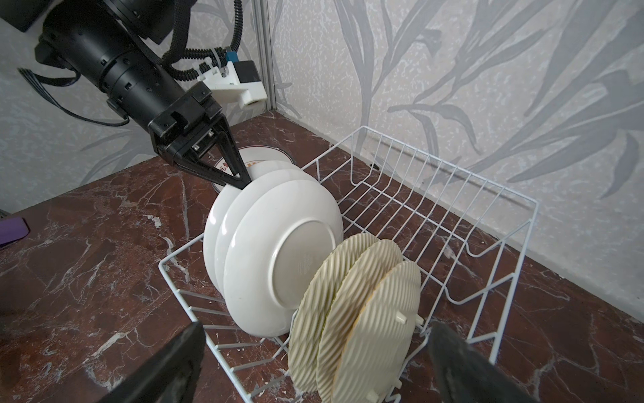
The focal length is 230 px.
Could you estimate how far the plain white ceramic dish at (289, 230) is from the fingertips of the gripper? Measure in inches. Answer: About 7 inches from the plain white ceramic dish at (289, 230).
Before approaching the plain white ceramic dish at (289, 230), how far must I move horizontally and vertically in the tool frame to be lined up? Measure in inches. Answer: In the end effector's frame, pointing the fingers straight at the plain white ceramic dish at (289, 230) calls for a shift of 1 inch left and 2 inches down.
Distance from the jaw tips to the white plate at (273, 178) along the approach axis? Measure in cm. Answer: 20 centimeters from the fingertips.
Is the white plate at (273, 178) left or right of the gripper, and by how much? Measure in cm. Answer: 5 centimeters left.
